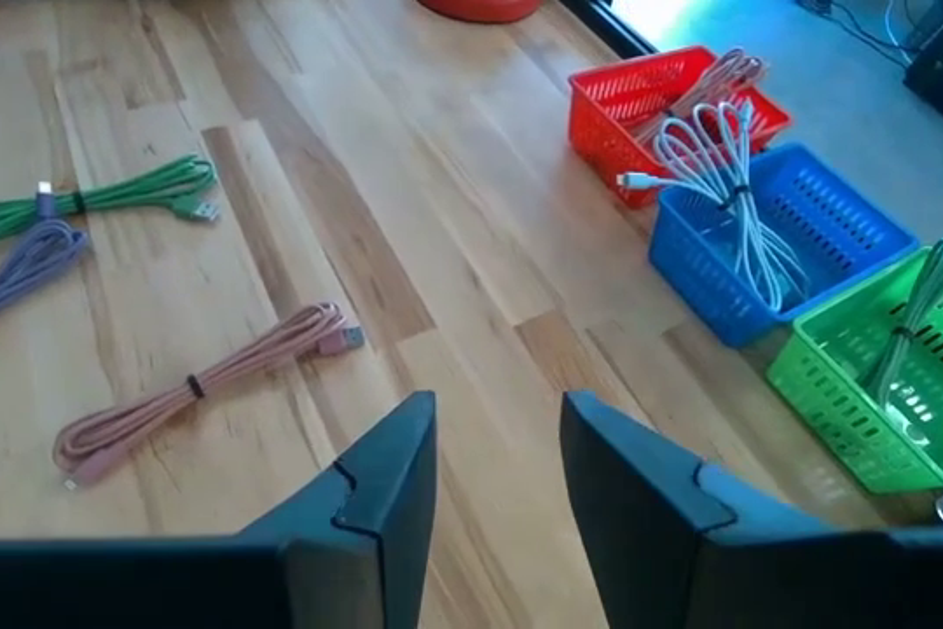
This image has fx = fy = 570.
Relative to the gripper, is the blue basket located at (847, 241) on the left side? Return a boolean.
false
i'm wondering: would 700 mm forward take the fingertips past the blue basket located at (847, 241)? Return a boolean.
true
